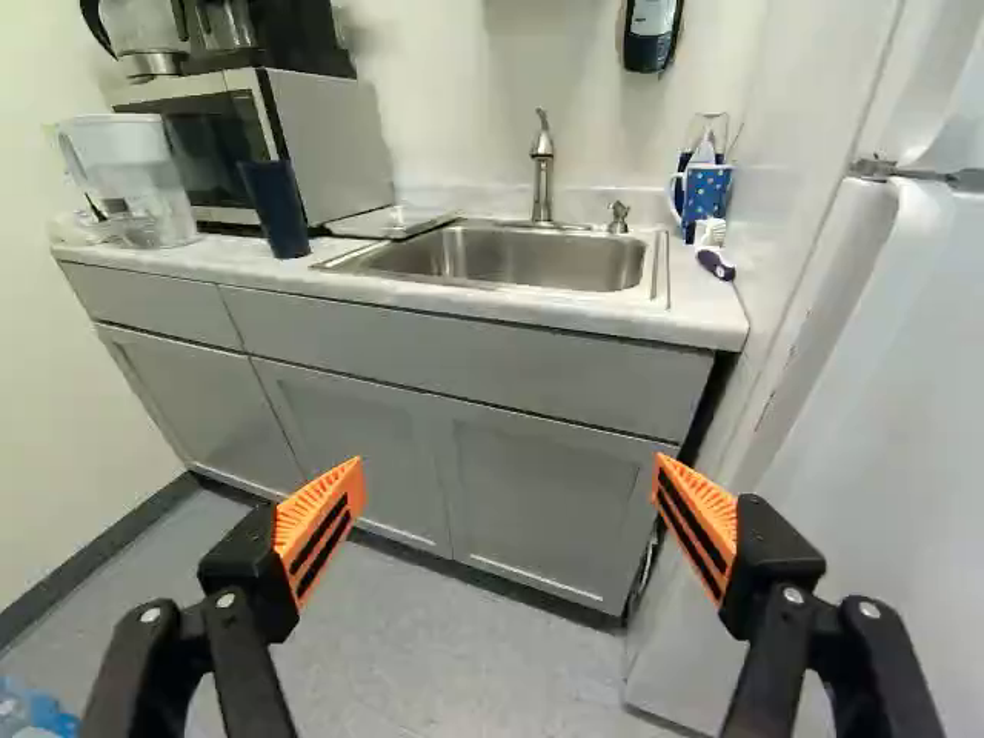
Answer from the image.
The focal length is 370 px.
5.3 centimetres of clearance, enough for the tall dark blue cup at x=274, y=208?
No
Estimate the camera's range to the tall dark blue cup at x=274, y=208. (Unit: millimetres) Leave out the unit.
671
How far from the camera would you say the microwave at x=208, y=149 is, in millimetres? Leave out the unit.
791
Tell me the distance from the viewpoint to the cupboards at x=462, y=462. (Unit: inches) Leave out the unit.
30.1
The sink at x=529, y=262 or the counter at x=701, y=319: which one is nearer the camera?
counter
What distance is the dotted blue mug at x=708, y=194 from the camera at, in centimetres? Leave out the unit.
74.3
